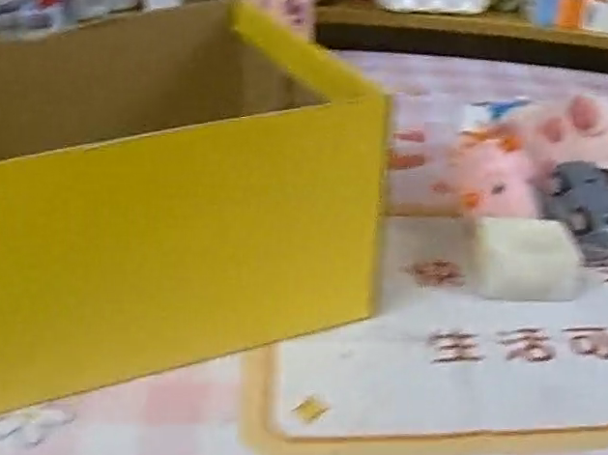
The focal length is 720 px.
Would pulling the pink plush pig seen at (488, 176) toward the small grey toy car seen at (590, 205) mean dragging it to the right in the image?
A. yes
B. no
A

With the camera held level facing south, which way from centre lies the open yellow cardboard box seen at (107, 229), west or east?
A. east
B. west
A

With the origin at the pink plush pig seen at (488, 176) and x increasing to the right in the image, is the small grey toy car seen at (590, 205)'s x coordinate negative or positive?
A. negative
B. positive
B

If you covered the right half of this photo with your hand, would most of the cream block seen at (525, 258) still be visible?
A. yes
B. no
B

